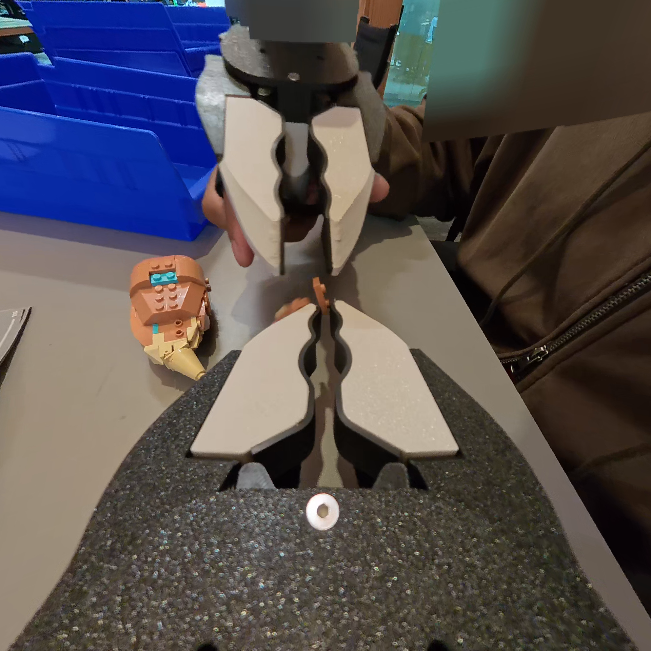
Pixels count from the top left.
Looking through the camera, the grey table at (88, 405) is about 6.7 inches away.
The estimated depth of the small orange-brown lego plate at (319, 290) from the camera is 5.1 inches.
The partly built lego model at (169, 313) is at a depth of 6.9 inches.
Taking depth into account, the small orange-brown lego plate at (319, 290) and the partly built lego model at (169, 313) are 4.2 inches apart.
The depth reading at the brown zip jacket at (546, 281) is 8.2 inches.
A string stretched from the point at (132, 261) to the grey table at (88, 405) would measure 5.8 inches.
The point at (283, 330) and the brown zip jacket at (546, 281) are 8.4 inches apart.
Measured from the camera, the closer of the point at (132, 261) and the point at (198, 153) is the point at (132, 261).
